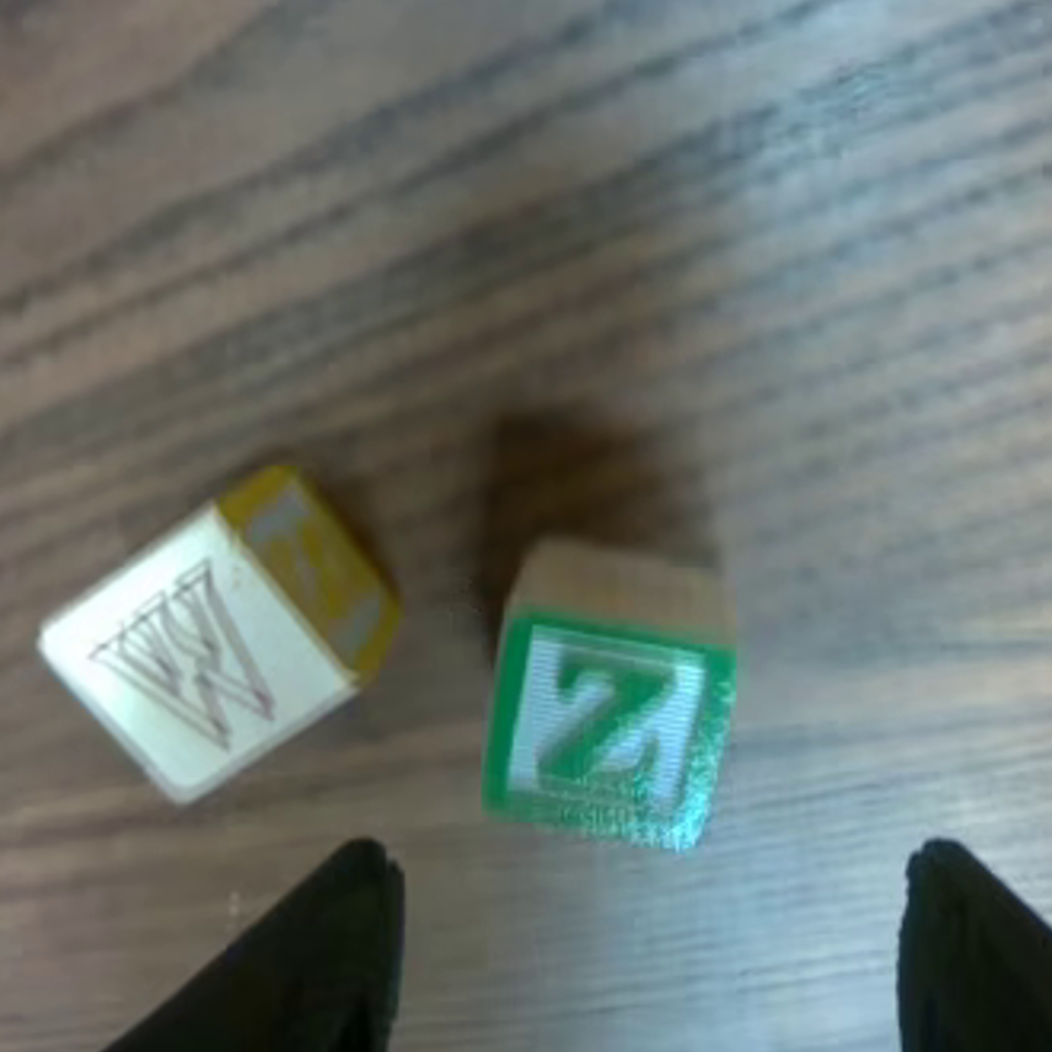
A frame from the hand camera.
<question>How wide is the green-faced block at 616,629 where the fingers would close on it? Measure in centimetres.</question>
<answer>Around 3.0 cm</answer>
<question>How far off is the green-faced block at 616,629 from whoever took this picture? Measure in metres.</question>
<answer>Around 0.129 m</answer>
